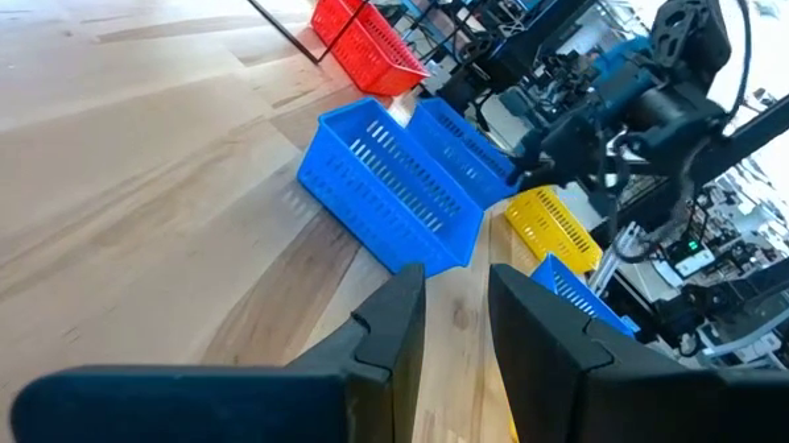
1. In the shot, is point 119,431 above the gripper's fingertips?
No.
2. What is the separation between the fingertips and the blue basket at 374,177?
I'd put it at 21.1 centimetres.
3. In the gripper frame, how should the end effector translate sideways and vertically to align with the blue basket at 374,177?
Go 4.8 centimetres to the left and 2.8 centimetres down.
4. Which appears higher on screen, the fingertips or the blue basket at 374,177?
In the frame, the blue basket at 374,177 appears higher than the fingertips.
